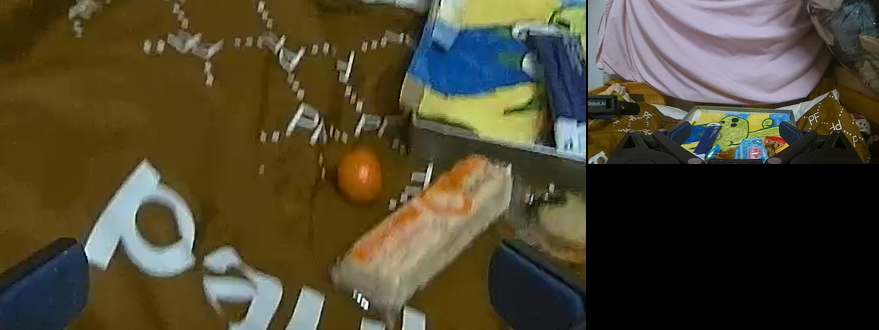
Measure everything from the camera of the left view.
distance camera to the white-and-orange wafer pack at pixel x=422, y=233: 13 in.
